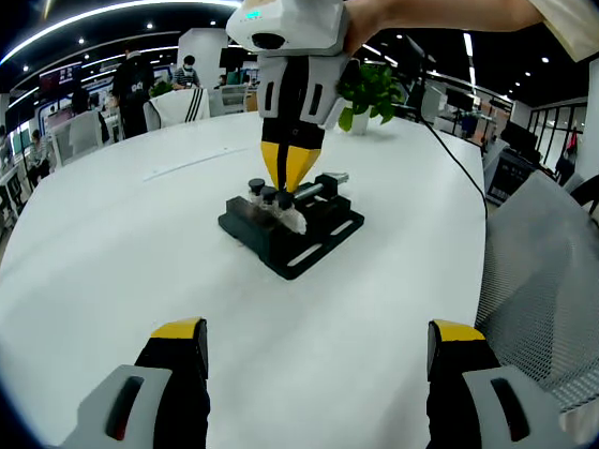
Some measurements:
> In this picture, how far from the camera is pixel (144,303)? Use a full sentence.
Pixel (144,303) appears at a camera distance of 17.3 centimeters.
> Estimate how far from the lens pixel (293,324) is. Use a full sentence.
Looking through the camera, pixel (293,324) is about 17.7 centimeters away.
> What's the depth of pixel (212,69) in this frame? Use a full sentence.
The scene depth at pixel (212,69) is 398.7 centimeters.
> Can you tell if pixel (290,414) is more than 6 centimeters away from the camera?
yes
> Does pixel (231,140) or pixel (204,207) sit farther from the camera? Use a full sentence.
Out of pixel (231,140) and pixel (204,207), the one further from the camera is pixel (231,140).
